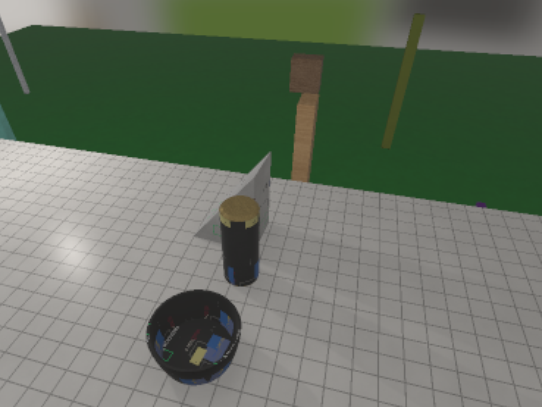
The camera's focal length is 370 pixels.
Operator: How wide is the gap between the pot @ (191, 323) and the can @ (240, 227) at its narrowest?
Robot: About 53 mm
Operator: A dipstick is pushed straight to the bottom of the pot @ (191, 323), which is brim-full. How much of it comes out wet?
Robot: About 46 mm
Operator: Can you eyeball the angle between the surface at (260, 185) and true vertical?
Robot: About 0°
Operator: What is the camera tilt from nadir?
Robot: About 53°
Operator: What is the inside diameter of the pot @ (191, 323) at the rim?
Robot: About 106 mm
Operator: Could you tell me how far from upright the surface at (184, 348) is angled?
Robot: About 90°
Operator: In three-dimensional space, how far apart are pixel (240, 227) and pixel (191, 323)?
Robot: About 149 mm
